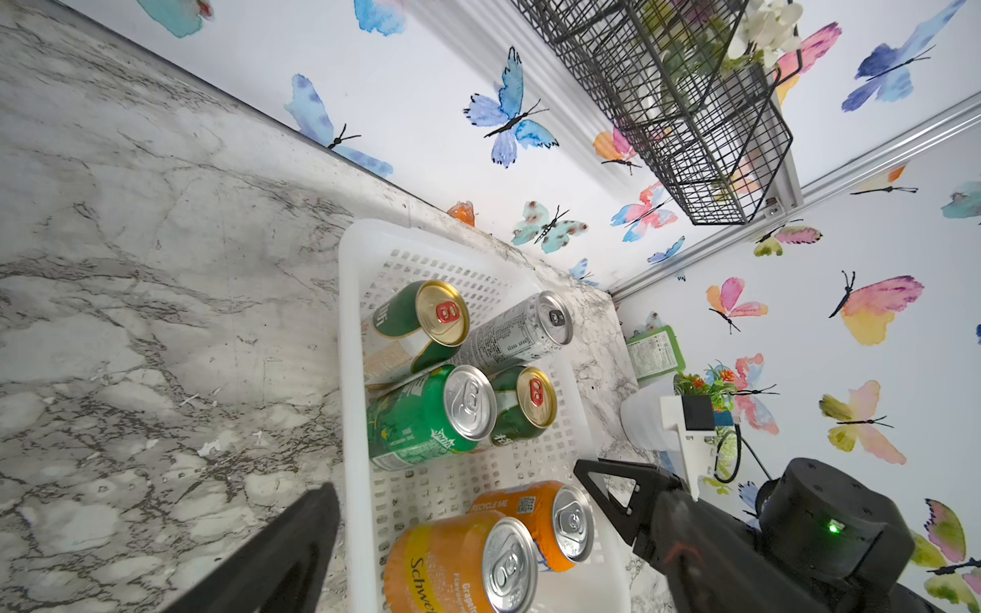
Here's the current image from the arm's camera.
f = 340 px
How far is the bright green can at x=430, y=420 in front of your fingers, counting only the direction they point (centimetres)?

Around 12.5 centimetres.

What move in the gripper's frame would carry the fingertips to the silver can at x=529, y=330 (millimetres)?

Right: 33 millimetres, down: 73 millimetres and forward: 220 millimetres.

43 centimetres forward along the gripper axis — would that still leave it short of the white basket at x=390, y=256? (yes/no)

No.

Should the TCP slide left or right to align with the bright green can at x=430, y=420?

Left.

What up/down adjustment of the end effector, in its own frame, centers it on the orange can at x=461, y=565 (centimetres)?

Down: 15.2 centimetres.

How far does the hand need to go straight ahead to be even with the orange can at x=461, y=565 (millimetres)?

Around 69 millimetres.

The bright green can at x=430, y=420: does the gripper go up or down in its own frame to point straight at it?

Down.

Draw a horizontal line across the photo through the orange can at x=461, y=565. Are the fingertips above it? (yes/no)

Yes.

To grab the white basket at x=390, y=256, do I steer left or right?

Left.

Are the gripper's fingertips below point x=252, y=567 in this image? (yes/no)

No.

